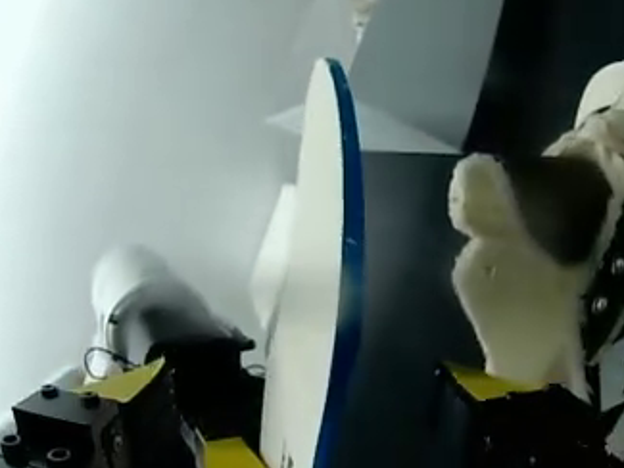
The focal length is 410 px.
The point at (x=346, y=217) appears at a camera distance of 100 millimetres.
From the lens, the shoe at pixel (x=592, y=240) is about 129 millimetres away.
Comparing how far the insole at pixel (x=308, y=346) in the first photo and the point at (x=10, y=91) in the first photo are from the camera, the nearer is the insole at pixel (x=308, y=346) in the first photo.
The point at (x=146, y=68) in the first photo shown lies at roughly 1332 millimetres from the camera.
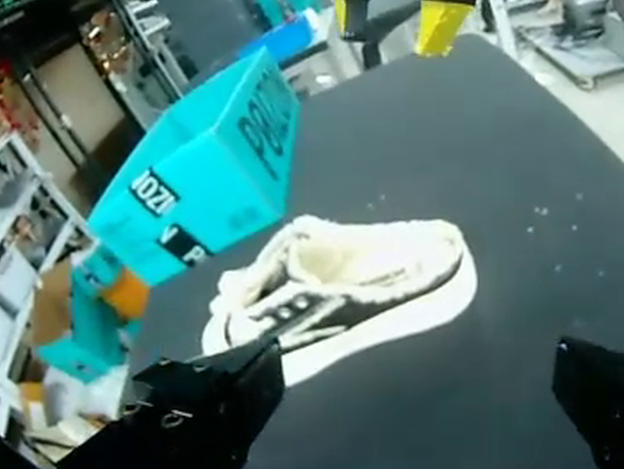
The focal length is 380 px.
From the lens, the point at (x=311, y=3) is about 1739 millimetres away.
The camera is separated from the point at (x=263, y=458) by 286 millimetres.
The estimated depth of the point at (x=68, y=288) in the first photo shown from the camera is 1395 millimetres.
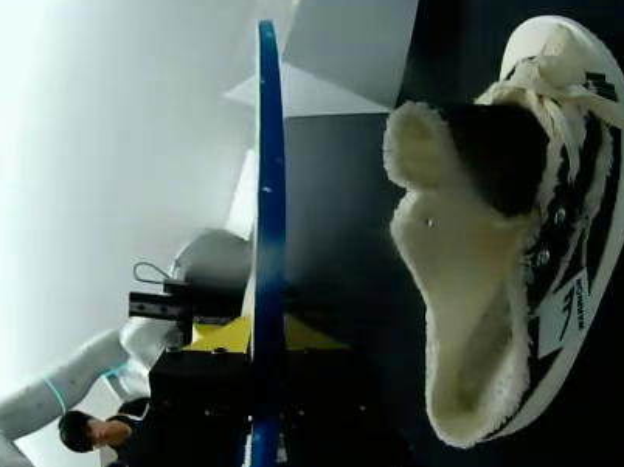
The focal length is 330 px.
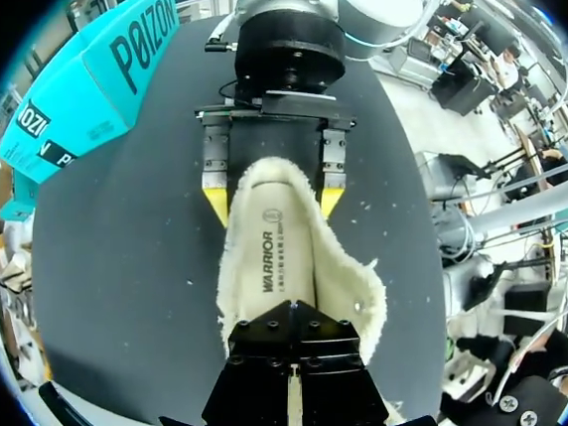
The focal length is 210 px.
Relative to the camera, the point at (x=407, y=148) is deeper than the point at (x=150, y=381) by 123 millimetres.
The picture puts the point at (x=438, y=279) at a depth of 214 millimetres.
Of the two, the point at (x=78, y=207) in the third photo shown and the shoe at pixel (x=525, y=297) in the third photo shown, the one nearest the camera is the shoe at pixel (x=525, y=297) in the third photo shown.
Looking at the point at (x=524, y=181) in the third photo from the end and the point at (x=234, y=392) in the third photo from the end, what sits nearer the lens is the point at (x=234, y=392) in the third photo from the end.
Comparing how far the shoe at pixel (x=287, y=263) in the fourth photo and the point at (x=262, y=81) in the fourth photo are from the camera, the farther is the shoe at pixel (x=287, y=263) in the fourth photo.
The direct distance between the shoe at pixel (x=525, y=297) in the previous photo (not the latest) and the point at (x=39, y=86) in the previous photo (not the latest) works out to 1687 millimetres.
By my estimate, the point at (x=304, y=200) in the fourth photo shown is 178 millimetres from the camera.
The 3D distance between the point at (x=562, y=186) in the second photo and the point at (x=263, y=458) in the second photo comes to 371 millimetres.
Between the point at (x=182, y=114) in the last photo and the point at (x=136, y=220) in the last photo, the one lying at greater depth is the point at (x=182, y=114) in the last photo.
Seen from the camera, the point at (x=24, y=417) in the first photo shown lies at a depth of 64 millimetres.
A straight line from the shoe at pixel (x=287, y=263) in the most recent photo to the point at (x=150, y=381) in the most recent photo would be 216 millimetres long.
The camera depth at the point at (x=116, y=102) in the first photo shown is 1326 millimetres.
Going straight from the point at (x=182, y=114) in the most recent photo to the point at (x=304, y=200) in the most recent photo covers 203 millimetres.
